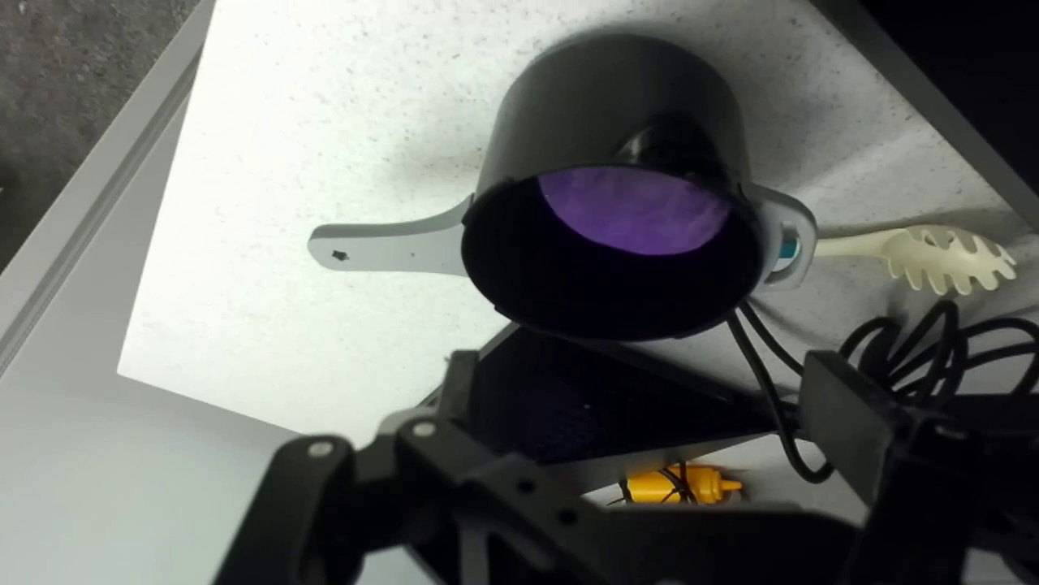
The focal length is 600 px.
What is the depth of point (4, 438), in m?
0.612
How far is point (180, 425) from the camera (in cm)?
70.2
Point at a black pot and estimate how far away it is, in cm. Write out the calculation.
Pixel: (622, 240)
Edge pixels: (526, 70), (696, 331)
Size in pixels = √((696 - 526)² + (331 - 70)²) = 311 px
Physical size ≈ 13.0 cm
Distance from the camera = focal length · physical size / size in pixels = 600 · 13.0 / 311 = 25.1 cm
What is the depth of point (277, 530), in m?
0.089
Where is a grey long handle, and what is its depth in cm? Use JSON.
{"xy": [412, 246], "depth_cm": 24.6}
